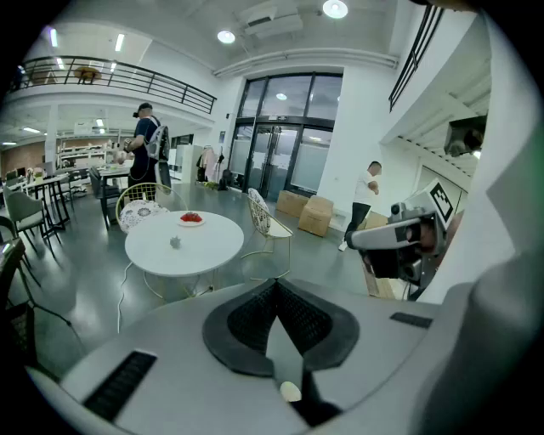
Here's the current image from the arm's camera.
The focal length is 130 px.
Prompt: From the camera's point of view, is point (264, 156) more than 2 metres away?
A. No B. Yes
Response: B

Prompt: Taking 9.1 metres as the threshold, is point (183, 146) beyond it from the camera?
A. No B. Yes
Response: A

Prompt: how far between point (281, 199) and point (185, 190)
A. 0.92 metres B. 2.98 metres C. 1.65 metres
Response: B

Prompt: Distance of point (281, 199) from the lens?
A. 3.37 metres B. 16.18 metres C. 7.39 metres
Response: A

